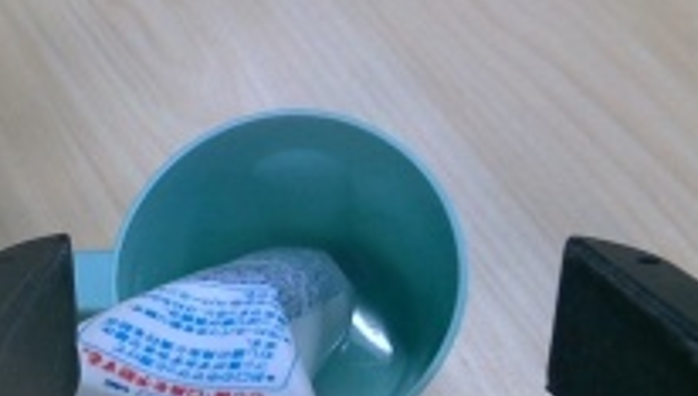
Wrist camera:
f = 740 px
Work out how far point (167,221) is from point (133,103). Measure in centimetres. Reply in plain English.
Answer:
It comes to 12.4 cm.
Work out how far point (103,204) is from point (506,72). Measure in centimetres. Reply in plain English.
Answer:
It comes to 17.1 cm.
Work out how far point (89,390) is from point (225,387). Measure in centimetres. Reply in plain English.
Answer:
It comes to 2.4 cm.
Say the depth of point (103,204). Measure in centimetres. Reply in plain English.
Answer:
Its depth is about 29.4 cm.
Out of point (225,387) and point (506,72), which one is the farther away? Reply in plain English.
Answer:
Point (506,72) is farther.
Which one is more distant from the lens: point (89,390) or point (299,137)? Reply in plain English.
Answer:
The farther one is point (299,137).
